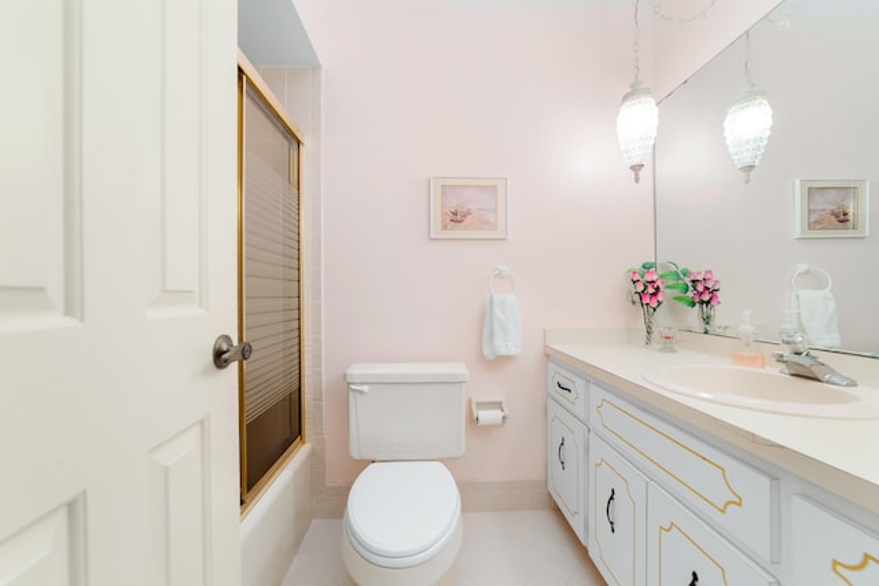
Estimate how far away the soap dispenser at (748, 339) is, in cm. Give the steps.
Opposite edges: (750, 311), (741, 365)
Real size ≈ 19.1 cm
Size in pixels = √((750 - 741)² + (365 - 311)²) = 55 px
Focal length ≈ 350 px
Distance = focal length × real size / size in pixels = 350 × 19.1 / 55 = 121.5 cm
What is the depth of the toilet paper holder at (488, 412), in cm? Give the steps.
Opposite edges: (471, 412), (507, 412)
Real size ≈ 17.1 cm
Size in pixels = 507 - 471 = 36 px
Distance = focal length × real size / size in pixels = 350 × 17.1 / 36 = 166.3 cm
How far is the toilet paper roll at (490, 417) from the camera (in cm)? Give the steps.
Opposite edges: (476, 417), (504, 417)
Real size ≈ 12.8 cm
Size in pixels = 504 - 476 = 28 px
Distance = focal length × real size / size in pixels = 350 × 12.8 / 28 = 160.0 cm
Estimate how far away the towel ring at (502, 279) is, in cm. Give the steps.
Opposite edges: (501, 265), (501, 293)
Real size ≈ 13.3 cm
Size in pixels = 293 - 265 = 28 px
Distance = focal length × real size / size in pixels = 350 × 13.3 / 28 = 166.2 cm
